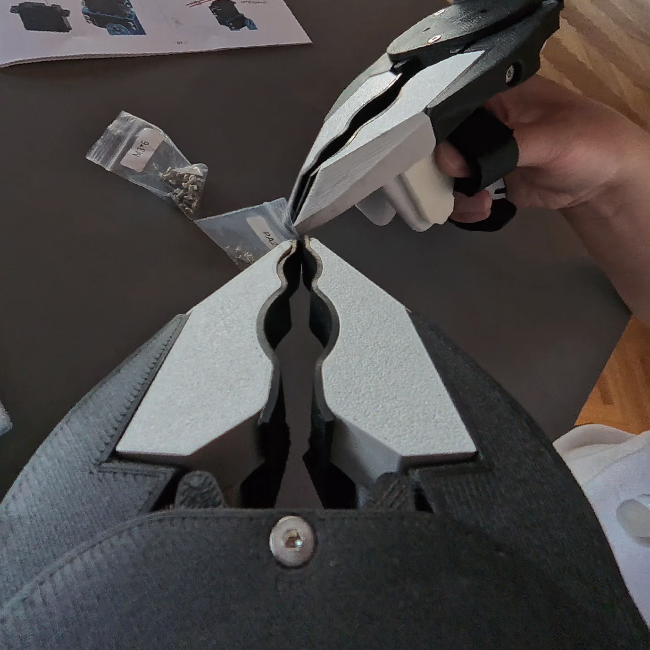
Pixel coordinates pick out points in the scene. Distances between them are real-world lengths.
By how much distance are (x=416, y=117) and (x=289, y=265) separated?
74mm

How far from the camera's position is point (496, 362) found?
241 millimetres

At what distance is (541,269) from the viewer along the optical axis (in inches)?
11.20

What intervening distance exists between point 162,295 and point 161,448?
12.6 cm

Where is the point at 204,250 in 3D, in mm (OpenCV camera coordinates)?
(-64, -40, 192)

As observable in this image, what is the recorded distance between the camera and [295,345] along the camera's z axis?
196mm

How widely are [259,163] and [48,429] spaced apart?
17.0 cm

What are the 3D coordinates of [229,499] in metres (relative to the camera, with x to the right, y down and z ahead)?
(-0.021, 0.036, 0.085)

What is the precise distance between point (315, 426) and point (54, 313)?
4.98 inches

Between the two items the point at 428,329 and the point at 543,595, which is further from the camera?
the point at 428,329

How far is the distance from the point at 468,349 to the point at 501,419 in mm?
171

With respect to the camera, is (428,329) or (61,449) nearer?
(61,449)

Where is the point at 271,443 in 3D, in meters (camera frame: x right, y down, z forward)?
(-0.025, 0.052, 0.177)

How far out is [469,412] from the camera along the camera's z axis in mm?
76

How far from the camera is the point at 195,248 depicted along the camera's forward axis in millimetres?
190

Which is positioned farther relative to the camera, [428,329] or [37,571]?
[428,329]

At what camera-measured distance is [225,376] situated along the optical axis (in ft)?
0.262

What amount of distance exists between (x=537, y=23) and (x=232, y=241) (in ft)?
0.475

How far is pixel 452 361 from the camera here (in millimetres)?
85

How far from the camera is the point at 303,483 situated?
0.179m

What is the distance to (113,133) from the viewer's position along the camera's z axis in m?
0.168
